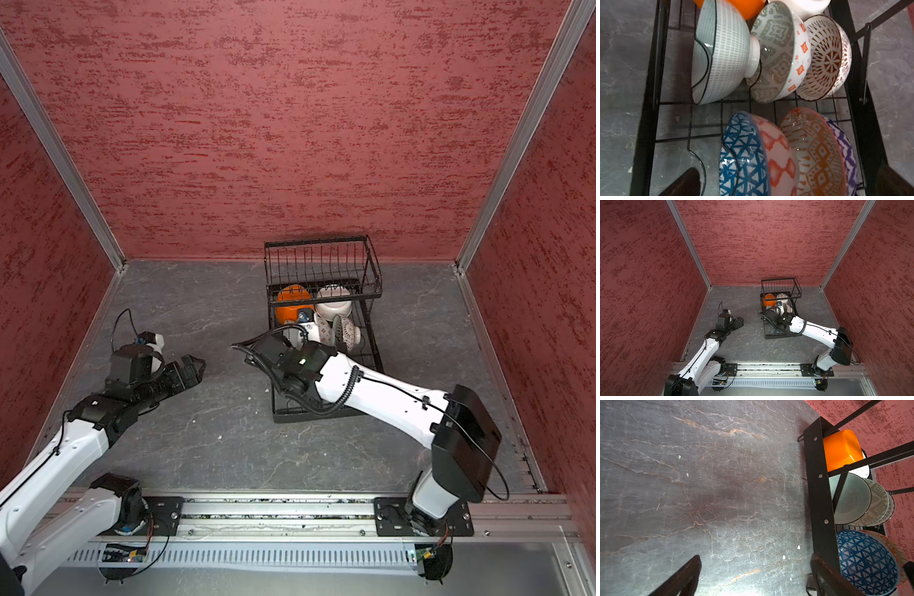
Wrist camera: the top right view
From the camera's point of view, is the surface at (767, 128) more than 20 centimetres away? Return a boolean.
False
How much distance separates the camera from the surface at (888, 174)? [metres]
The surface at (888, 174) has a depth from the camera of 0.078 metres.
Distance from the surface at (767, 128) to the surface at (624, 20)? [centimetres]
From the surface at (624, 20) to the surface at (767, 128) it is 23.0 centimetres.
